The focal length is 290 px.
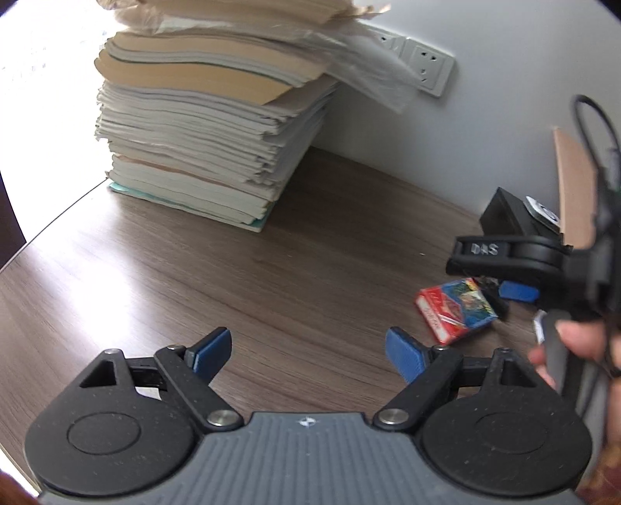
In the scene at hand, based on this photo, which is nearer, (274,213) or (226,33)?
(226,33)

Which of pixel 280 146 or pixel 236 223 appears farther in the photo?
pixel 236 223

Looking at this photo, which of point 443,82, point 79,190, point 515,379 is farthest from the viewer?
point 443,82

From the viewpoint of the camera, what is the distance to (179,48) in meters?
0.17

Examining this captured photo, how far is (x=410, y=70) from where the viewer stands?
16.1 centimetres

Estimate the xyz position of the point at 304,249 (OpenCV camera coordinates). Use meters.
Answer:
(-0.005, -0.016, 0.300)

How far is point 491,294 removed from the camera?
0.29 metres

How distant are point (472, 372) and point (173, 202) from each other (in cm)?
31.8

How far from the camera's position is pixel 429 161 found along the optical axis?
462 mm

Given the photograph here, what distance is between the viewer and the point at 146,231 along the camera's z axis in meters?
0.27

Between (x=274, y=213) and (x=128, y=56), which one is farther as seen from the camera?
(x=274, y=213)

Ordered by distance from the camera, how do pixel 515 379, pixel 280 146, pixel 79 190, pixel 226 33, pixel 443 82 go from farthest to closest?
pixel 443 82 > pixel 79 190 > pixel 280 146 > pixel 226 33 > pixel 515 379

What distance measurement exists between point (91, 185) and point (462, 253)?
1.395ft

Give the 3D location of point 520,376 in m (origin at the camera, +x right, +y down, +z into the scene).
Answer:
(0.070, 0.037, 0.072)

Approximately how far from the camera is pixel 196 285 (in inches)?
9.31

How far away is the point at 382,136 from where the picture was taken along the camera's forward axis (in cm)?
46.3

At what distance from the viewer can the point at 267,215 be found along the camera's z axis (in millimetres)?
319

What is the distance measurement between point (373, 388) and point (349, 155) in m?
0.42

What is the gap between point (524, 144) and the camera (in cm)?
37.4

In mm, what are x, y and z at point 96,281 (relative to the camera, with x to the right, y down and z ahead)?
(-192, 15, 210)

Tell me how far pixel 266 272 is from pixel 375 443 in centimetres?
22.2

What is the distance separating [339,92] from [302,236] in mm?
300

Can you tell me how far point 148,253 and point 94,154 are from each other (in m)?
0.27
